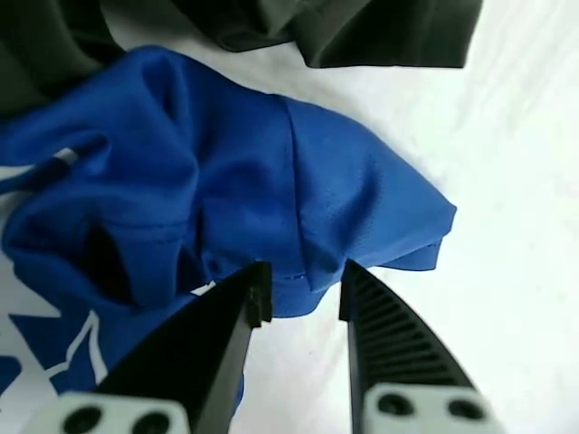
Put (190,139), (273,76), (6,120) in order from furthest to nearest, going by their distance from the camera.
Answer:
(273,76) → (190,139) → (6,120)

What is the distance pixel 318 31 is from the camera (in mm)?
122

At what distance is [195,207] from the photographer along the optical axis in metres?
0.12

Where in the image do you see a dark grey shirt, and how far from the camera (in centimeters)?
(362, 26), 12.3 centimeters

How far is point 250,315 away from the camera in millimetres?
119

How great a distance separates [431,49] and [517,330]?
147 millimetres

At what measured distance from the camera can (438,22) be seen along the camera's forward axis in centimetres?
11.1

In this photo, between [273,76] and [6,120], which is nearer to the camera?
[6,120]

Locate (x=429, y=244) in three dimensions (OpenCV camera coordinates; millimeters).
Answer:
(52, 10, 151)

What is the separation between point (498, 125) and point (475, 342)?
106mm

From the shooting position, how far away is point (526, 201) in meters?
0.17

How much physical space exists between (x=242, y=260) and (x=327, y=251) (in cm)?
2.8

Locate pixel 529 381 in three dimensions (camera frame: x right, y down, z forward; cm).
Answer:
(12.3, 8.4, 21.0)

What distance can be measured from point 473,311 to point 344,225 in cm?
9.7

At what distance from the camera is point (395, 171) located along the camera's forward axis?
0.446 ft

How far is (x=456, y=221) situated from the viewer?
169 mm

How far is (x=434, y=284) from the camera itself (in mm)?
183
